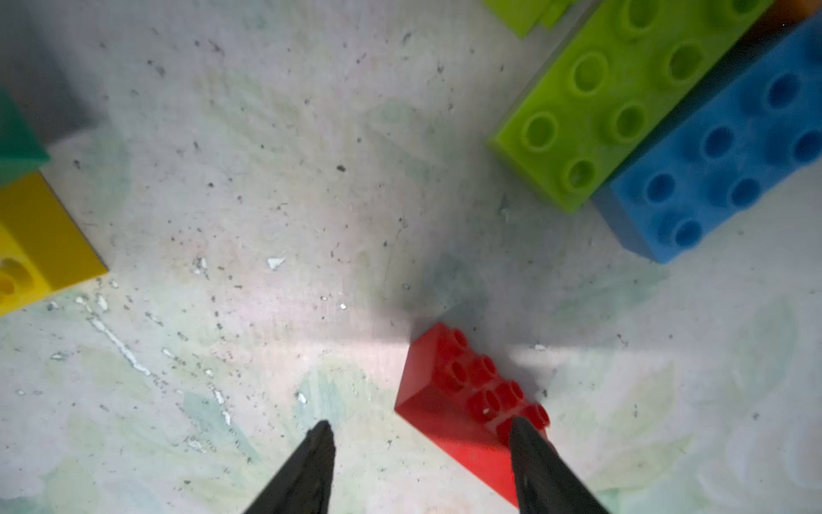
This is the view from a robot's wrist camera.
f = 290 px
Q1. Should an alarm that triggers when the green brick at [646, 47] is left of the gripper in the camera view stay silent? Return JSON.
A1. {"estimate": "yes"}

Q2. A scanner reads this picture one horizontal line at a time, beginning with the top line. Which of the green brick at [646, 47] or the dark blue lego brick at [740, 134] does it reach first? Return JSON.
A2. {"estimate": "the green brick"}

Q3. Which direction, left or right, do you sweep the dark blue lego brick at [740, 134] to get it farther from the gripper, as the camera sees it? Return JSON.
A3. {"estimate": "right"}

